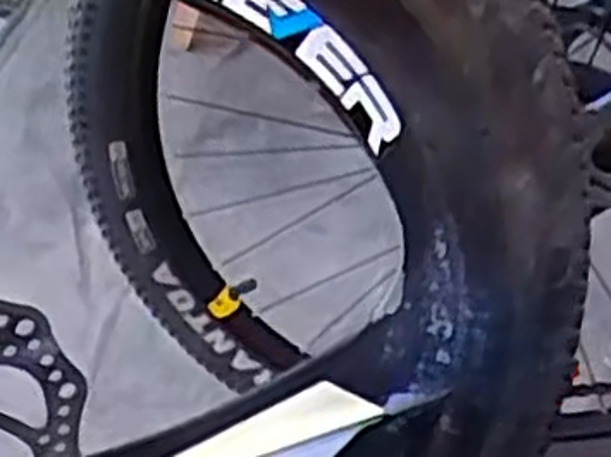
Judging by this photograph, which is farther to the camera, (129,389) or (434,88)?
(129,389)

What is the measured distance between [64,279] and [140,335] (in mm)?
126

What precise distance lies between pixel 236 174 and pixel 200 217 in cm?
5.3

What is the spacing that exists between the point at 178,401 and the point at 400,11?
74.8cm

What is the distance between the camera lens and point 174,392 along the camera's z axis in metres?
1.045

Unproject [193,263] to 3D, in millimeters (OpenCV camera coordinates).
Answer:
(-86, 27, 843)

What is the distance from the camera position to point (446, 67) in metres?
0.354

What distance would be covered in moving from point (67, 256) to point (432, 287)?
0.842 m

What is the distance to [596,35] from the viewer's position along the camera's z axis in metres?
0.756

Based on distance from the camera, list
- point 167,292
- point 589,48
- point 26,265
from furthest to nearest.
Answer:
point 26,265
point 167,292
point 589,48

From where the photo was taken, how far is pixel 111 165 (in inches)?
30.53

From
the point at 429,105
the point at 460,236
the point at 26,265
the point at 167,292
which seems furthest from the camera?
the point at 26,265

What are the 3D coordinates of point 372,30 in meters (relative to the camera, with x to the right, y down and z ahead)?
(0.021, -0.061, 0.340)

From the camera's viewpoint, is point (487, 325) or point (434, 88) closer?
point (434, 88)

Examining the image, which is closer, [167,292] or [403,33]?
[403,33]

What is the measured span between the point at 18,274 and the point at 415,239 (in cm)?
88.6

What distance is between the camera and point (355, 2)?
0.329m

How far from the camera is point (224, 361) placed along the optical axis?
0.864 metres

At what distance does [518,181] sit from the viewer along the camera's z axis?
397 mm

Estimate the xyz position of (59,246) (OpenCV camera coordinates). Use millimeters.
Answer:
(-271, 20, 1212)

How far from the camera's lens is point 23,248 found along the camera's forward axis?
1235 millimetres

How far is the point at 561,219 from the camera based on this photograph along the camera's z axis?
0.414 m

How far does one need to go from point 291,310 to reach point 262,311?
0.024 m
